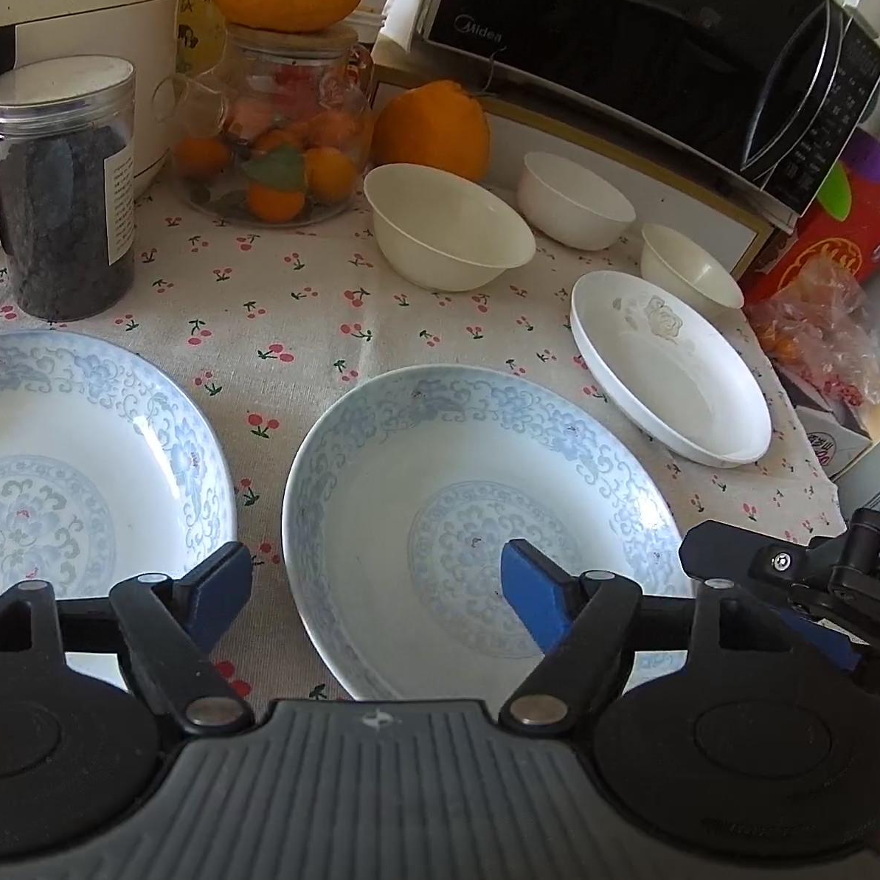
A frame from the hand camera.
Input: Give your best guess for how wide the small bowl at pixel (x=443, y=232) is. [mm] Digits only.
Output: 102
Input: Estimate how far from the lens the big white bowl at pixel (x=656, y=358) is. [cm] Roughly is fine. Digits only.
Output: 36
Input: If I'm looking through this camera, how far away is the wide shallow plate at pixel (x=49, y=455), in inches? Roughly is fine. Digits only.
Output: 8
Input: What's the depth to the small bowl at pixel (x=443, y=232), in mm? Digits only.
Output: 365
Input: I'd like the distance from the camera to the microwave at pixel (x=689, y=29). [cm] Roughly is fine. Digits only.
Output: 32
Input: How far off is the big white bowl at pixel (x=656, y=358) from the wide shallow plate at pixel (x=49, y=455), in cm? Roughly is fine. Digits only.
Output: 38
